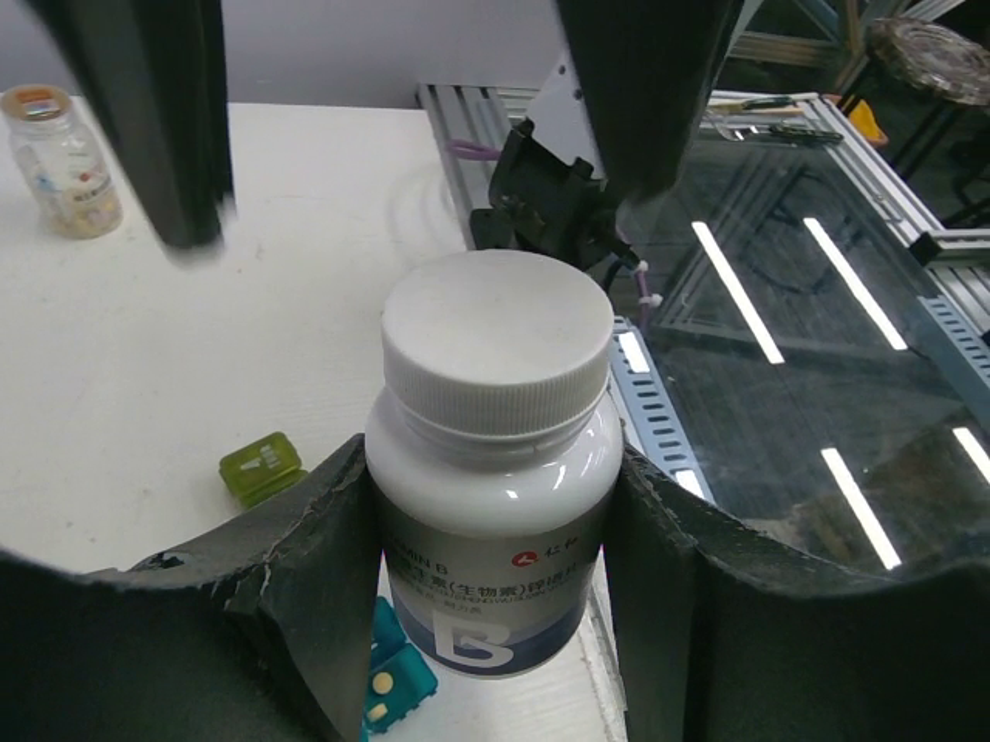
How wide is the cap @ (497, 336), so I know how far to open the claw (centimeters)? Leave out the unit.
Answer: 3.5
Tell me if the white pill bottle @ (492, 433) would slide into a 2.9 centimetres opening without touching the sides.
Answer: No.
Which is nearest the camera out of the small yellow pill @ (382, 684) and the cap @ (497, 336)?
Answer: cap
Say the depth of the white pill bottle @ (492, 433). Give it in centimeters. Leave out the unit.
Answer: 9.4
